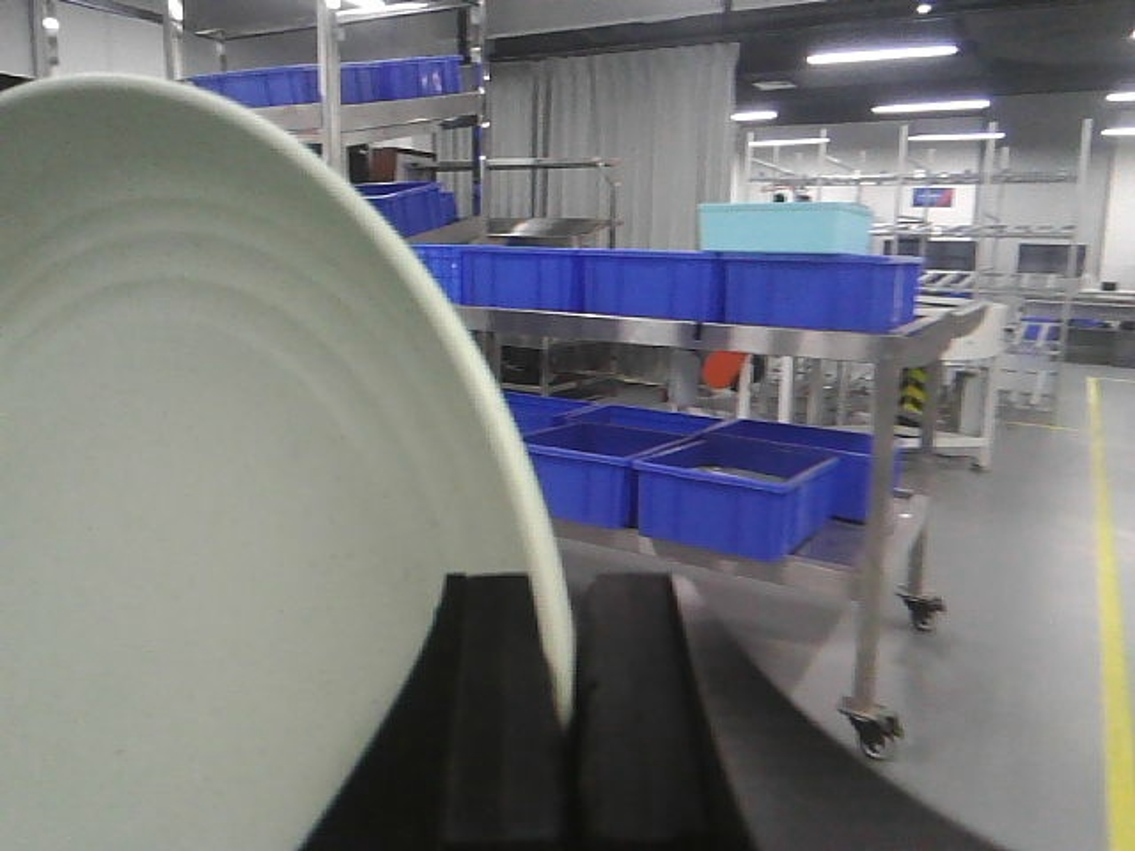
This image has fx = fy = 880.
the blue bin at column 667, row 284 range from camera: 172cm
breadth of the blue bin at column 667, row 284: 13cm
